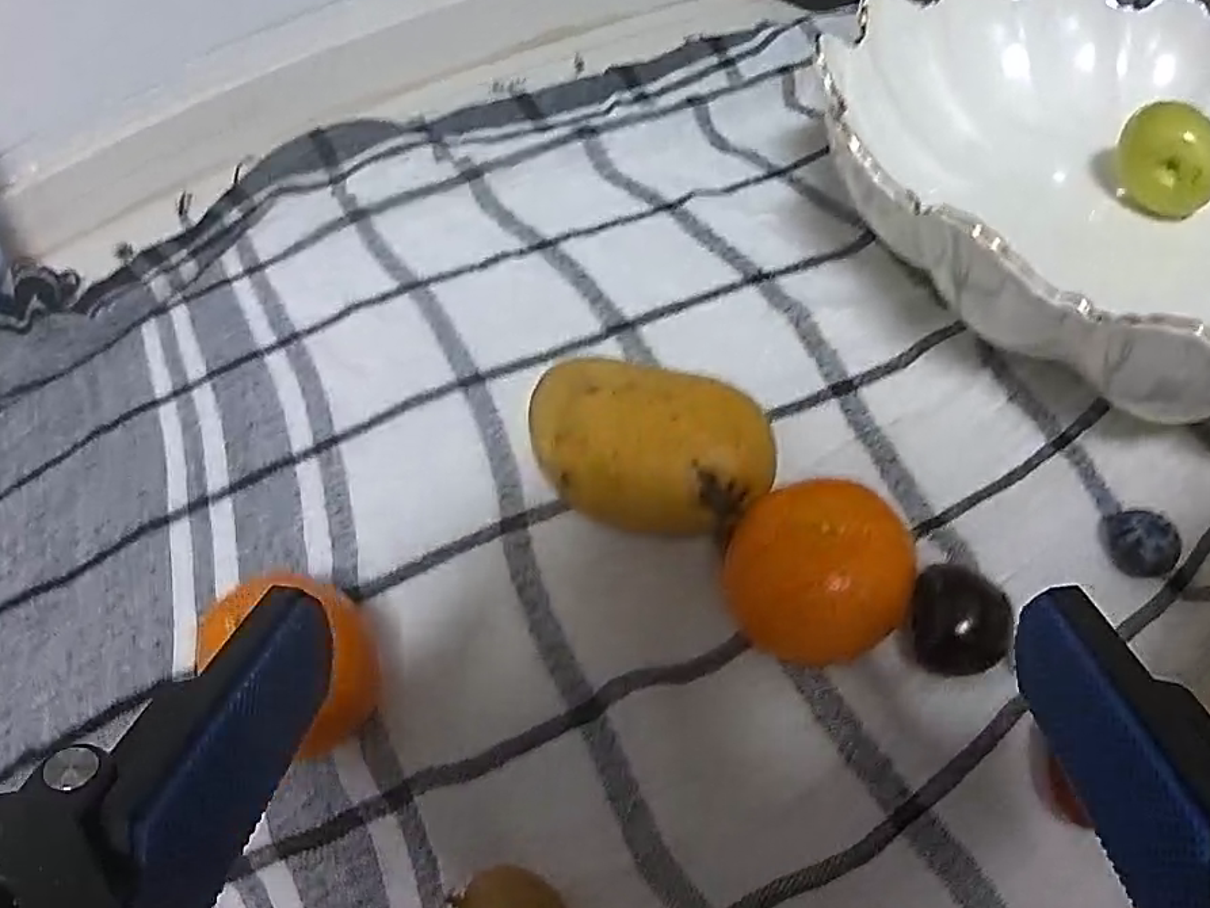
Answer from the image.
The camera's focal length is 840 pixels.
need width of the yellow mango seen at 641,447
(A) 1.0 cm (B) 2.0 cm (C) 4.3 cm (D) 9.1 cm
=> C
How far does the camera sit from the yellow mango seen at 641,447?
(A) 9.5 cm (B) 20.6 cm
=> B
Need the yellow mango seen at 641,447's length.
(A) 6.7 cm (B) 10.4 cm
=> A
